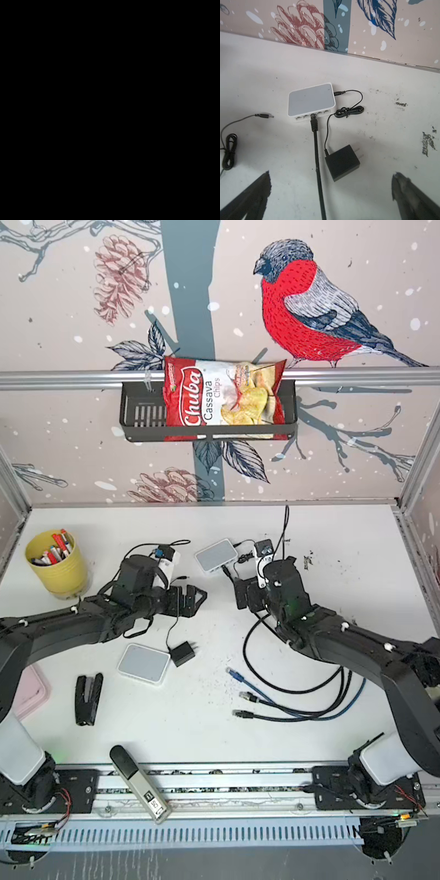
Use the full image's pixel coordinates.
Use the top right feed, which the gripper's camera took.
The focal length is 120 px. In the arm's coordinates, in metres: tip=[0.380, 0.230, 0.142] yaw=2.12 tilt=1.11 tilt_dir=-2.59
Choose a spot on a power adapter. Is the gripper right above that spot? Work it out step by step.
Power adapter: at (342, 162)
Going straight down, the gripper lands at: (331, 193)
Error right in the picture ≈ 0.019 m
Error up in the picture ≈ 0.038 m
Picture right, in the arm's axes = (cos(yaw), sin(yaw)) = (cos(2.12), sin(2.12)) = (-0.522, 0.853)
Picture up, in the arm's axes = (-sin(yaw), cos(yaw)) = (-0.853, -0.522)
Move = error right × picture right + error up × picture up = 0.019 × (-0.522, 0.853) + 0.038 × (-0.853, -0.522) = (-0.042, -0.004) m
New position = tip + move = (0.380, 0.230) + (-0.042, -0.004) = (0.338, 0.226) m
Length of the move = √((-0.042)² + (-0.004)²) = 0.042 m
Lined up (within 0.02 m)? 0.042 ≥ 0.02, so no
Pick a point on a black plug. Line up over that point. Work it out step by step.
Black plug: at (314, 119)
Going straight down, the gripper lands at: (331, 193)
Error right in the picture ≈ -0.035 m
Error up in the picture ≈ 0.117 m
Picture right, in the arm's axes = (cos(yaw), sin(yaw)) = (cos(2.12), sin(2.12)) = (-0.522, 0.853)
Picture up, in the arm's axes = (-sin(yaw), cos(yaw)) = (-0.853, -0.522)
Move = error right × picture right + error up × picture up = -0.035 × (-0.522, 0.853) + 0.117 × (-0.853, -0.522) = (-0.082, -0.091) m
New position = tip + move = (0.380, 0.230) + (-0.082, -0.091) = (0.298, 0.139) m
Length of the move = √((-0.082)² + (-0.091)²) = 0.122 m
Lined up before the move (within 0.02 m)? 0.122 ≥ 0.02, so no
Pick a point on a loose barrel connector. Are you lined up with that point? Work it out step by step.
Loose barrel connector: at (264, 115)
Going straight down, the gripper lands at: (331, 193)
Error right in the picture ≈ -0.146 m
Error up in the picture ≈ 0.134 m
Picture right, in the arm's axes = (cos(yaw), sin(yaw)) = (cos(2.12), sin(2.12)) = (-0.522, 0.853)
Picture up, in the arm's axes = (-sin(yaw), cos(yaw)) = (-0.853, -0.522)
Move = error right × picture right + error up × picture up = -0.146 × (-0.522, 0.853) + 0.134 × (-0.853, -0.522) = (-0.038, -0.194) m
New position = tip + move = (0.380, 0.230) + (-0.038, -0.194) = (0.342, 0.036) m
Length of the move = √((-0.038)² + (-0.194)²) = 0.198 m
Lined up (within 0.02 m)? 0.198 ≥ 0.02, so no
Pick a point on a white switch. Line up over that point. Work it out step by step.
White switch: at (312, 101)
Going straight down, the gripper lands at: (331, 193)
Error right in the picture ≈ -0.041 m
Error up in the picture ≈ 0.155 m
Picture right, in the arm's axes = (cos(yaw), sin(yaw)) = (cos(2.12), sin(2.12)) = (-0.522, 0.853)
Picture up, in the arm's axes = (-sin(yaw), cos(yaw)) = (-0.853, -0.522)
Move = error right × picture right + error up × picture up = -0.041 × (-0.522, 0.853) + 0.155 × (-0.853, -0.522) = (-0.111, -0.116) m
New position = tip + move = (0.380, 0.230) + (-0.111, -0.116) = (0.269, 0.114) m
Length of the move = √((-0.111)² + (-0.116)²) = 0.161 m
Lined up before the move (within 0.02 m)? 0.161 ≥ 0.02, so no
